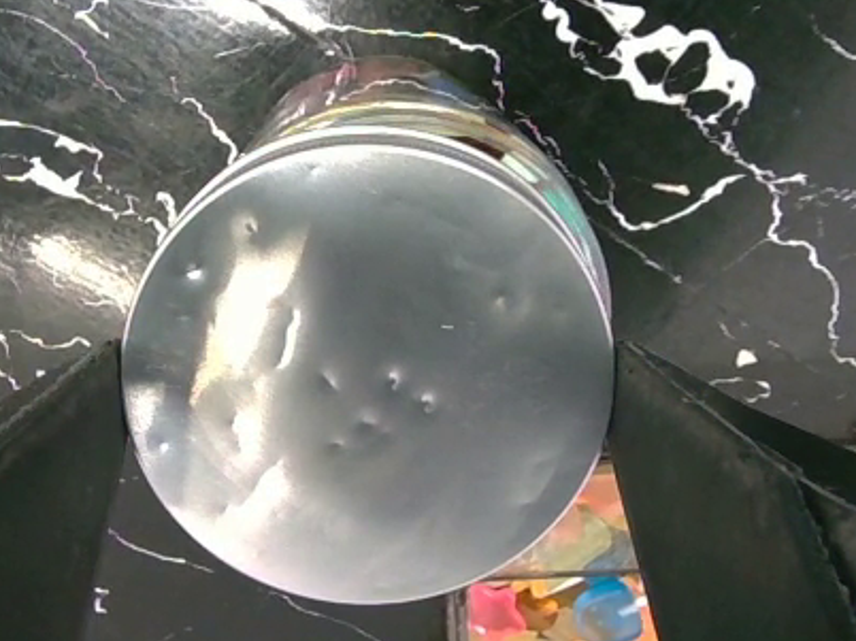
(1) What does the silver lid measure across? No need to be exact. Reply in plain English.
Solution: Approximately 8 cm.
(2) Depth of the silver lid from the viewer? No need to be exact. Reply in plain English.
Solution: About 14 cm.
